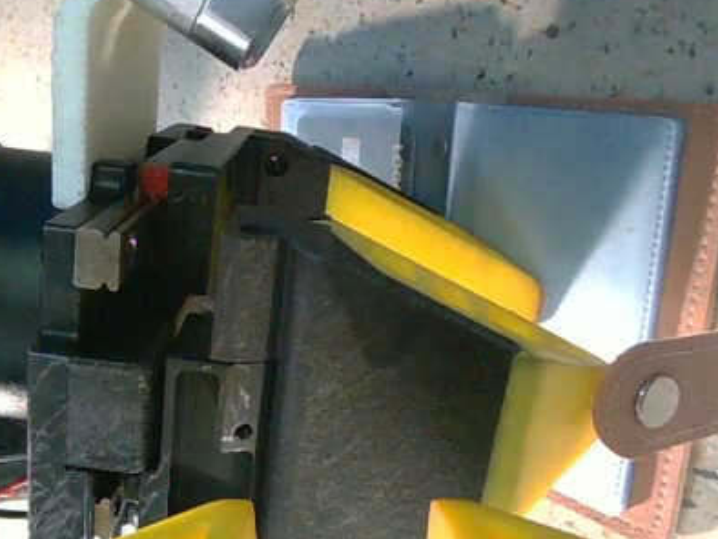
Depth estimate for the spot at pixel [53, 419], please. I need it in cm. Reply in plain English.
It's about 10 cm away.

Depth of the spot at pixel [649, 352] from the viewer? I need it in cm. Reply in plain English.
Looks like 12 cm.

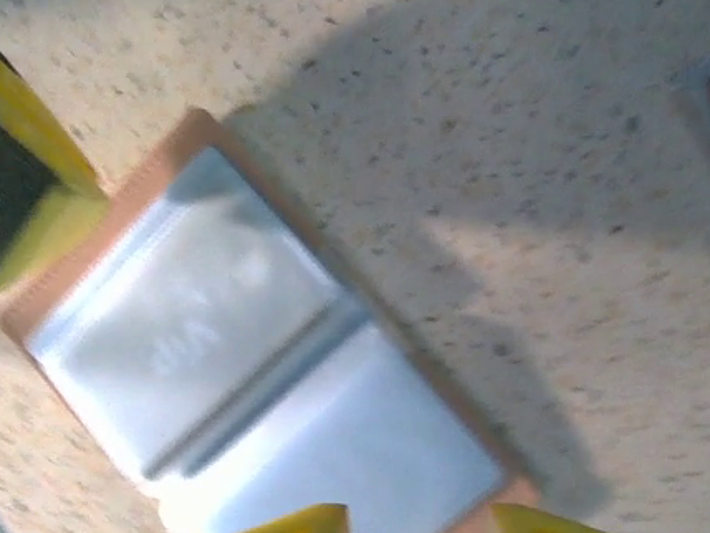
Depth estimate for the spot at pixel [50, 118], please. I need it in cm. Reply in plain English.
It's about 19 cm away.

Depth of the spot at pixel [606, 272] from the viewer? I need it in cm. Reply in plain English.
Looks like 18 cm.

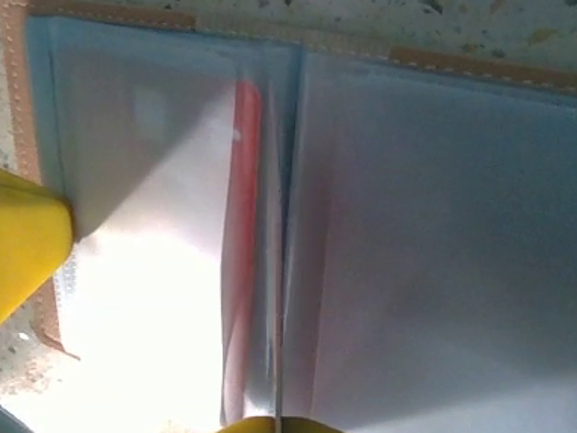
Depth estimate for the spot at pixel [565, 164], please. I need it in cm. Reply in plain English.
It's about 10 cm away.

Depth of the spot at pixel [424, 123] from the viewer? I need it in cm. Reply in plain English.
Looks like 11 cm.

